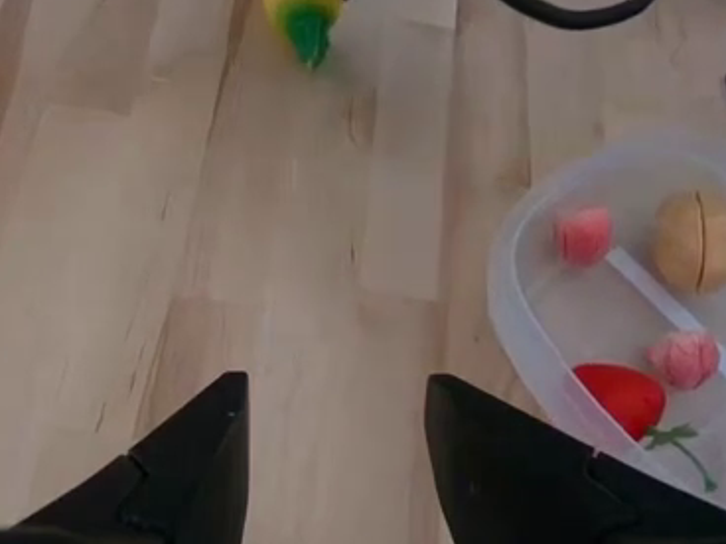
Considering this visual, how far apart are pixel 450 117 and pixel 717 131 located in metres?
0.17

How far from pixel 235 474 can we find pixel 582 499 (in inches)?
1.77

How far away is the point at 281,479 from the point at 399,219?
15.4 centimetres

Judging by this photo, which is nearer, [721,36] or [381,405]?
[381,405]

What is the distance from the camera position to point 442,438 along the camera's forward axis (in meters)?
0.10

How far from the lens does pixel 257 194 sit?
348mm

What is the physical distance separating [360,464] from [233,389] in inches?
8.42

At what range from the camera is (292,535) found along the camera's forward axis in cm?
27.7

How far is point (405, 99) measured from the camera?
397 mm

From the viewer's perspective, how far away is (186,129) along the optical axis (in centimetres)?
35.7

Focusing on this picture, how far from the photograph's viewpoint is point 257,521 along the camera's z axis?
0.28 m

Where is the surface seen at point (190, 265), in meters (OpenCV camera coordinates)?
(-0.089, -0.004, 0.322)

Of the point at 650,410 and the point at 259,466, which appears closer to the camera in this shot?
the point at 259,466

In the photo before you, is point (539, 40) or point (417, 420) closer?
point (417, 420)

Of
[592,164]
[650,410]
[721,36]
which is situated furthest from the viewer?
[721,36]

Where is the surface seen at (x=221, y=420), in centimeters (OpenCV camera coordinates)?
(-1.9, 2.0, 8.2)

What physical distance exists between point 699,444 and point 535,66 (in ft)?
0.80

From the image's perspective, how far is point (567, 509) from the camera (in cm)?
6.6

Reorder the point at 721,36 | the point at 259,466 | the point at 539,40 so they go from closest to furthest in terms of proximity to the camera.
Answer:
the point at 259,466, the point at 539,40, the point at 721,36

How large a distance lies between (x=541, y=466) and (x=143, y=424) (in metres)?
0.25

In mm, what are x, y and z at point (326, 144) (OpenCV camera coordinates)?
(-22, -73, 371)

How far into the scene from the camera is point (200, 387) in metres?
0.30

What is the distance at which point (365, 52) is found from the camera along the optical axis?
408 millimetres
